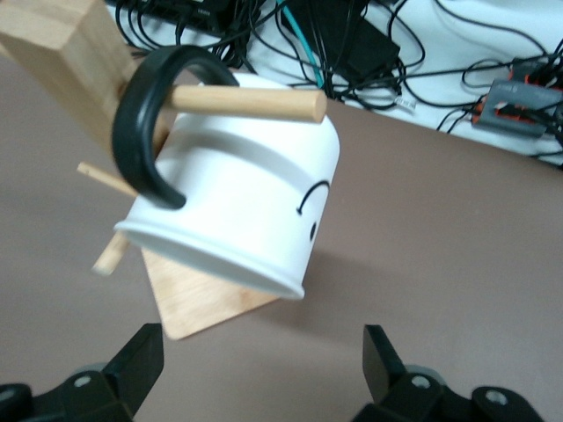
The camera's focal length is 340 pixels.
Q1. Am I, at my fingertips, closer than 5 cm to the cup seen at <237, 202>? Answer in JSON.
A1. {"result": false}

